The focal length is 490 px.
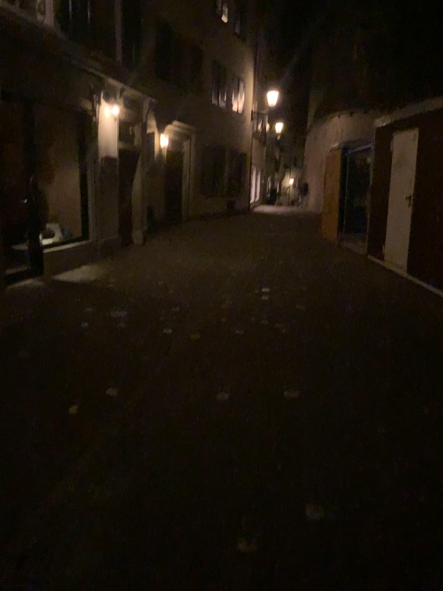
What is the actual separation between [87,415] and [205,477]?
937 millimetres

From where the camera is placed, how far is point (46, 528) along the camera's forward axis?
2.08 meters

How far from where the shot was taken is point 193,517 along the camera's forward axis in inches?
84.6

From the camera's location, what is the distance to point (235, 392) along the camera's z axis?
130 inches

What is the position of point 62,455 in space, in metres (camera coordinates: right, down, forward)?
(-0.83, 0.87, 2.58)

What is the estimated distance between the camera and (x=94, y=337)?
424 centimetres

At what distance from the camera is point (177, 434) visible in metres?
2.80

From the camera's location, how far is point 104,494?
7.51 feet

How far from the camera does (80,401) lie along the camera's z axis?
10.3 feet

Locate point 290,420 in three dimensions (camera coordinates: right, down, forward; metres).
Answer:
(0.42, 0.78, 2.94)

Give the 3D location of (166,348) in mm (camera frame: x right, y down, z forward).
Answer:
(-455, 498, 4117)

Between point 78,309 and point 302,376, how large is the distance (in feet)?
8.08

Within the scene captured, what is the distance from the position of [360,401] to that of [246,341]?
134cm

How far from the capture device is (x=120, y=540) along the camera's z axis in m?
2.01

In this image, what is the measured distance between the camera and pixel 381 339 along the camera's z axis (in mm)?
4336

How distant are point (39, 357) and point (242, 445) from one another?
1848 millimetres
